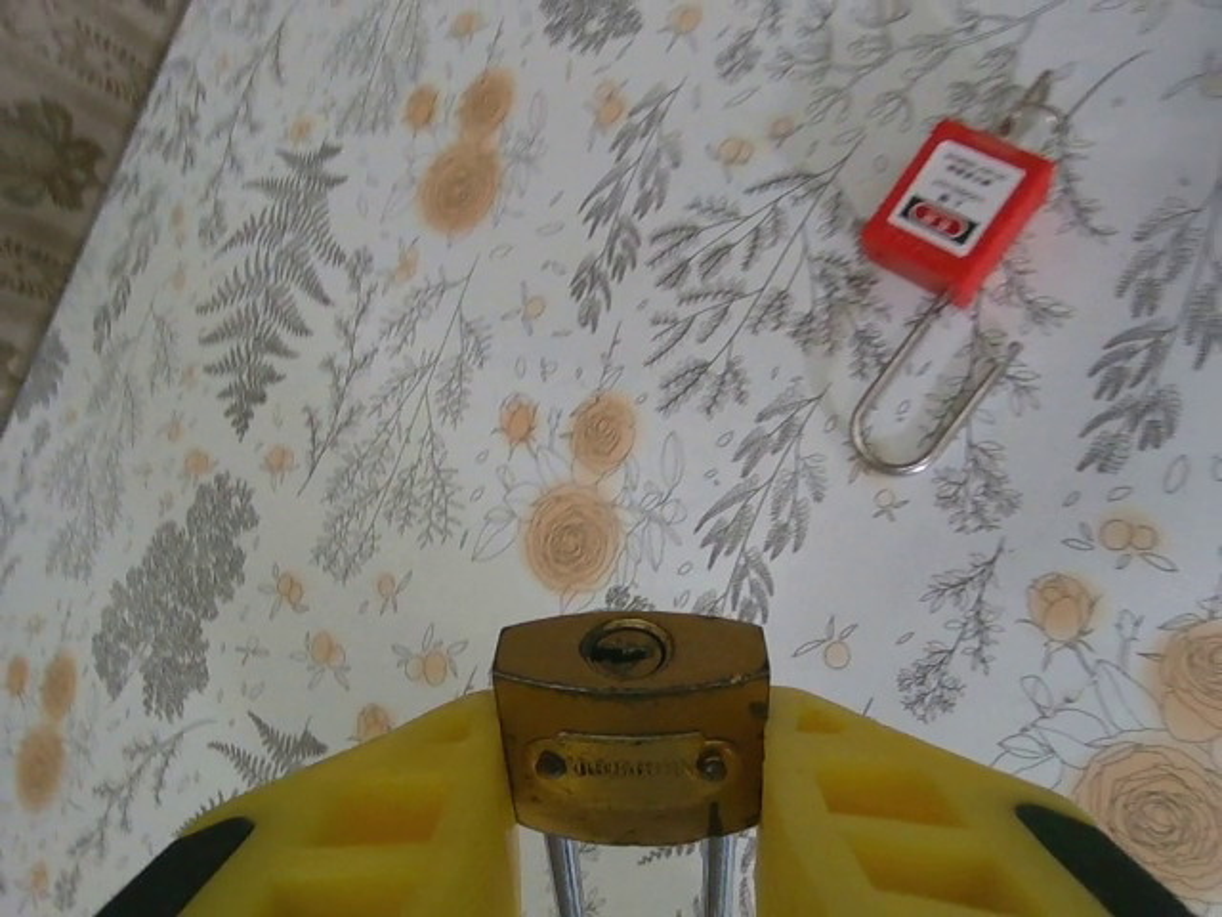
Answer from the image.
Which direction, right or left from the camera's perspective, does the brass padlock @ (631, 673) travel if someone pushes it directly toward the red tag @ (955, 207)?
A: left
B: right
B
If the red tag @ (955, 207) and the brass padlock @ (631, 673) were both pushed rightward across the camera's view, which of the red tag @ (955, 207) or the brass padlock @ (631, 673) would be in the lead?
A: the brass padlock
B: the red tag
B
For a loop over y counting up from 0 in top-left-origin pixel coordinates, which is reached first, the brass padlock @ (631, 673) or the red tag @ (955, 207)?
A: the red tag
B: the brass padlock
A
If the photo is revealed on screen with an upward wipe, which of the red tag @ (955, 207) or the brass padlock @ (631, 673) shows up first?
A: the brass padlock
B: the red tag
A
